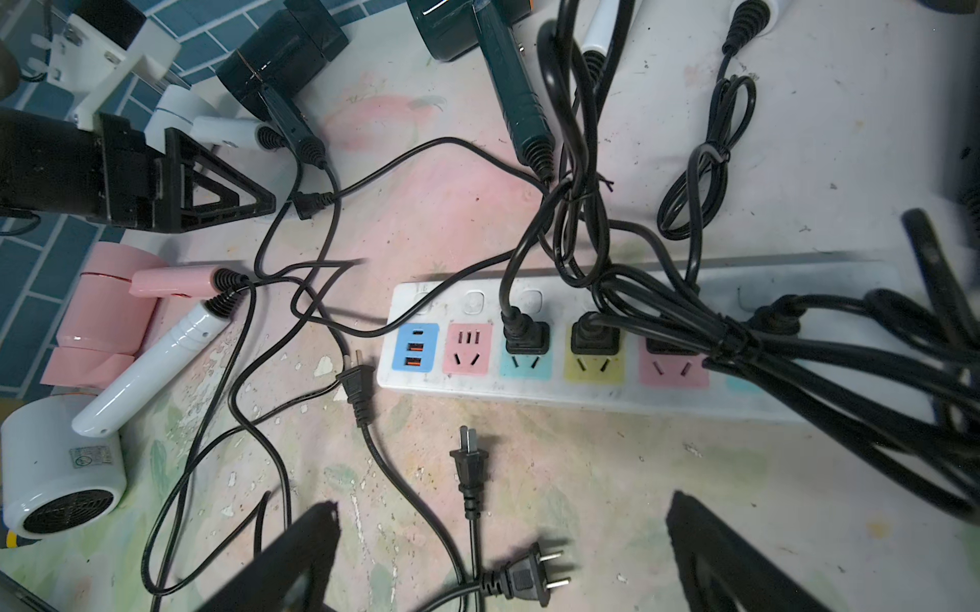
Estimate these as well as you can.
Question: Is the power strip at 584,394 beyond where the jaws end up after a 220 mm advance along their pointing direction?
Answer: No.

Question: Does the direction the gripper faces take it within 40 mm of the power strip at 584,394?
Answer: No.

